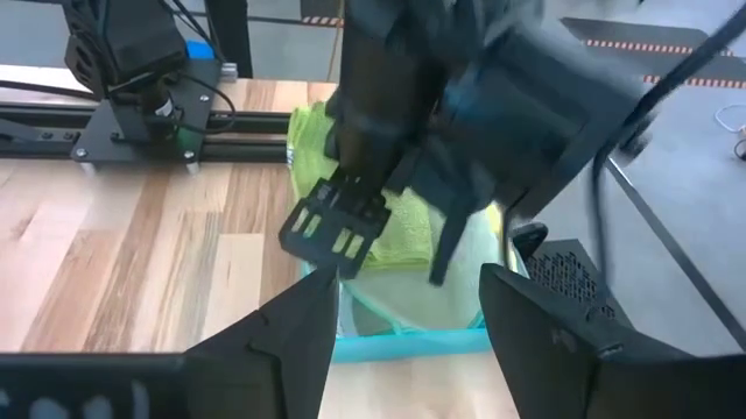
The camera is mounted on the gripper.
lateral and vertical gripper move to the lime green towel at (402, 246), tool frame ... 0.014 m to the right, then 0.089 m down
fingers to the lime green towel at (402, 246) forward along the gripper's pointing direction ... 0.207 m
